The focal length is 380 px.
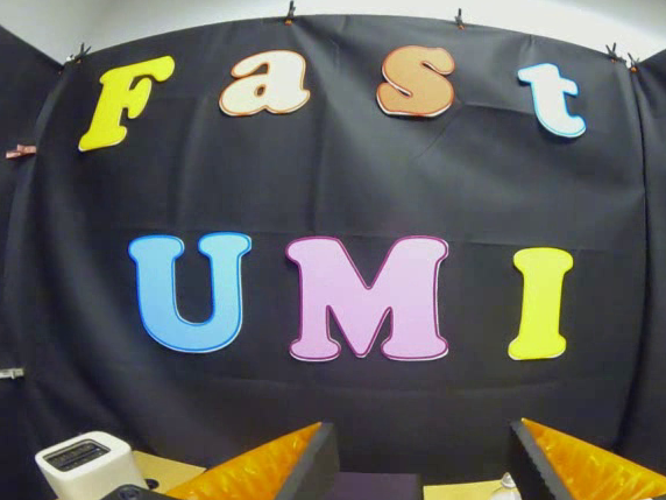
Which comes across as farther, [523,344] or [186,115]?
[186,115]

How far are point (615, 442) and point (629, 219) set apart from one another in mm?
773

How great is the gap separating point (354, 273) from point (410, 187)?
0.27 meters

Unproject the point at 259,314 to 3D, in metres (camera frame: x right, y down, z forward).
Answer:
(-0.183, 0.172, 0.901)

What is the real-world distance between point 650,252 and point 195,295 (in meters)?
1.24

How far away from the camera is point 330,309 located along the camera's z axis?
0.88m

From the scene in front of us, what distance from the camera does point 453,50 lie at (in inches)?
36.45

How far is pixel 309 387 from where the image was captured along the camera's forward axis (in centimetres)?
86.9

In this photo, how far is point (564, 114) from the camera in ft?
2.86

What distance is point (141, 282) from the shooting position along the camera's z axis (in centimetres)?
94.4

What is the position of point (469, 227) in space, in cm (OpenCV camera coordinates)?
(32.3, -6.4, 86.7)

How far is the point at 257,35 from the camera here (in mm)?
992

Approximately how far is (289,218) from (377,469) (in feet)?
2.48

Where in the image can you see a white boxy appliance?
[87, 471]

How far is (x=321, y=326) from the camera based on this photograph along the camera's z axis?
0.88 meters

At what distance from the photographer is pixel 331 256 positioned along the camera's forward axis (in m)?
0.89
